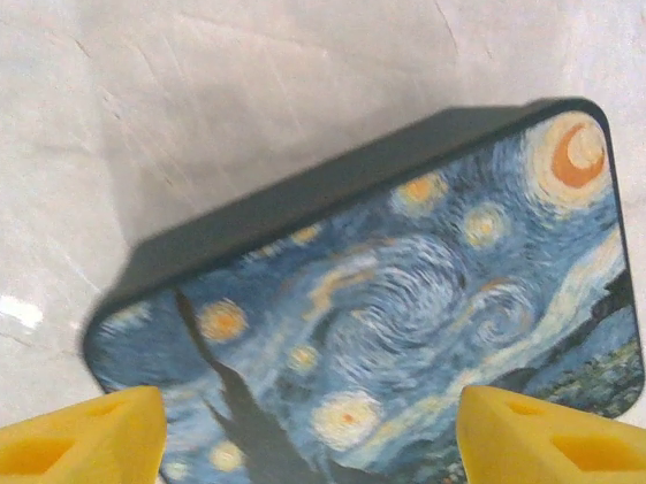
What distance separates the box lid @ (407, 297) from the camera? About 14.2 centimetres
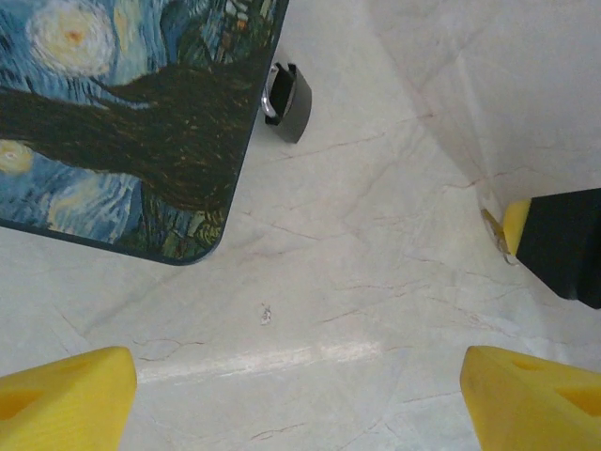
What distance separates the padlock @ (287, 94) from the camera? About 17.7 centimetres
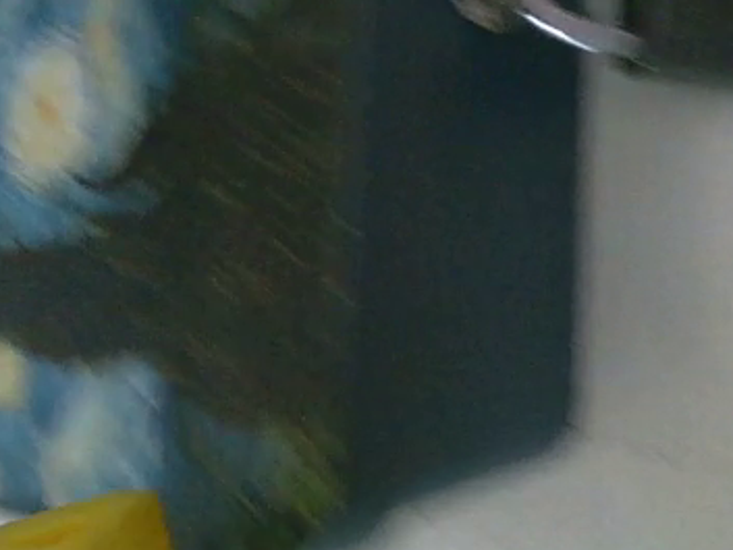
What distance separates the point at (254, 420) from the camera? About 10.1 centimetres
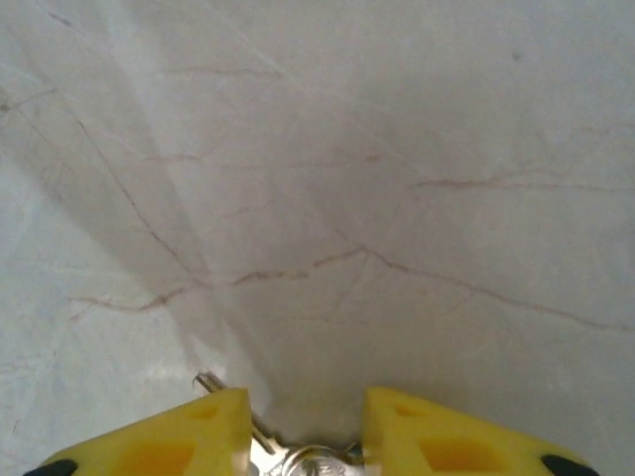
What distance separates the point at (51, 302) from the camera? About 10.4 centimetres
